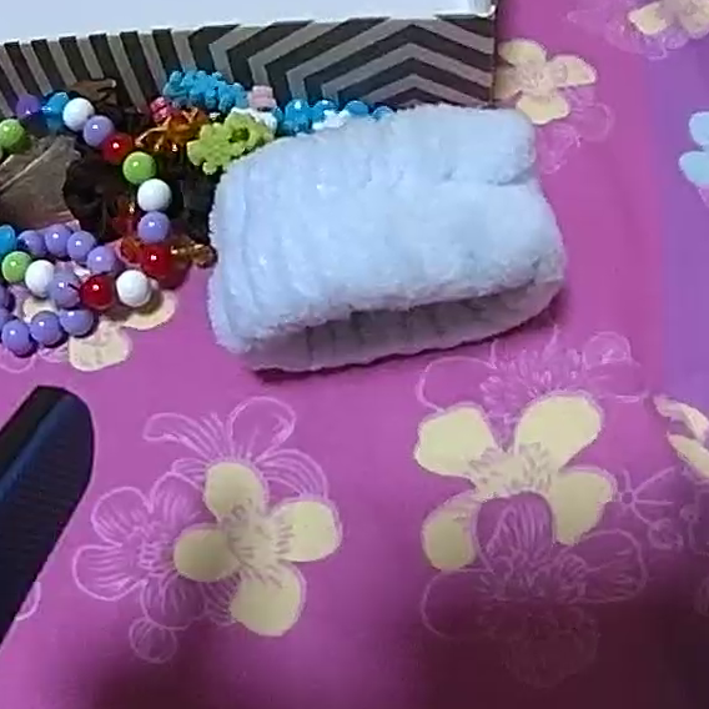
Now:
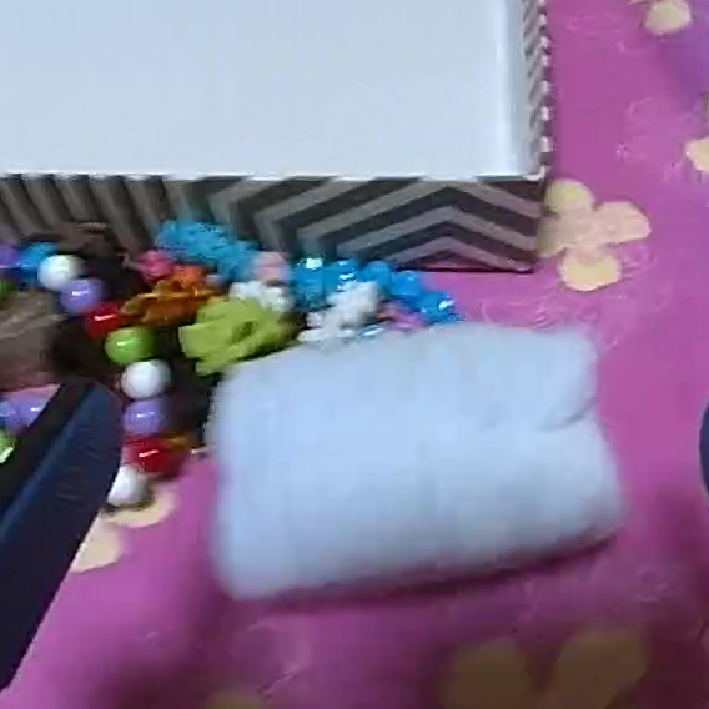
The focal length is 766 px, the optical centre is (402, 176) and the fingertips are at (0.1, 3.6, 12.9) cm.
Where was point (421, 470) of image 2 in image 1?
[387, 216]
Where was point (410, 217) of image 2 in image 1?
[380, 56]
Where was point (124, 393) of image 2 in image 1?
[135, 214]
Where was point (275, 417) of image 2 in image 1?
[266, 187]
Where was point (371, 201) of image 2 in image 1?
[345, 41]
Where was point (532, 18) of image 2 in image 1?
out of view
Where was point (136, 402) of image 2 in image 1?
[147, 213]
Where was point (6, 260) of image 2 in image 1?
[31, 108]
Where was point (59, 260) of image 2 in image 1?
[78, 102]
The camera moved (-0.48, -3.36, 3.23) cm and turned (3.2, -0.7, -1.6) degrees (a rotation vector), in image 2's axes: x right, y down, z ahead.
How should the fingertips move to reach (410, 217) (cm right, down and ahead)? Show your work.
Match in image 1: (380, 56)
Lens distortion: small
Corrected for the turn = (380, 56) rotated by (-3.2, 0.7, 1.6) degrees = (392, 99)
Parallax in y = 99 - 217 = -118 px
Pixels from centre = 99 - 176 = -77 px
Depth = (focal length × move down - pixels from centre × move ahead) / parallax = (766 × (-3.36) - (-77) × 3.23) / (-118) = (-2573.76 - (-248.71)) / (-118) = -2325.05 / (-118) = 19.7 cm
Right of the camera = (x - centre x) × depth / focal length = (410 - 402) × 19.7 / 766 = 0.2 cm
Down from the camera = (y - centre y) × depth / focal length = (217 - 176) × 19.7 / 766 = 1.1 cm
From the fingertips = (right, down, depth) - fingertips = (0.2, 1.1, 19.7) - (0.1, 3.6, 12.9) = (0.1, -2.5, 6.8) cm
Between the fingers? no
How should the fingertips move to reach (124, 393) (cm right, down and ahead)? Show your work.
Match in image 1: (135, 214)
Lens distortion: too large to triangulate
Depth by eye ≈ 17.7 cm
Right of the camera ≈ -7.0 cm
Down from the camera ≈ 5.4 cm
From the fingertips = (right, down, depth) - fingertips = (-7.0, 5.4, 17.7) - (0.1, 3.6, 12.9) = (-7.1, 1.8, 4.8) cm
Between the fingers? no
